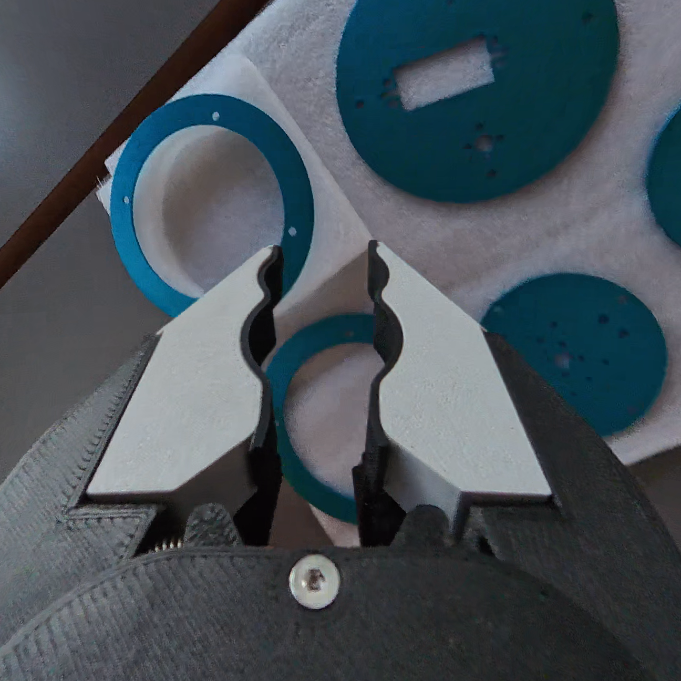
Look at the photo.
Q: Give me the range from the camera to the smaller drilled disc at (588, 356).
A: 199 mm
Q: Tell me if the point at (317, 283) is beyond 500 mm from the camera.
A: No
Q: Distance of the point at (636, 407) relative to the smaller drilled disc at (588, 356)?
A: 30 mm
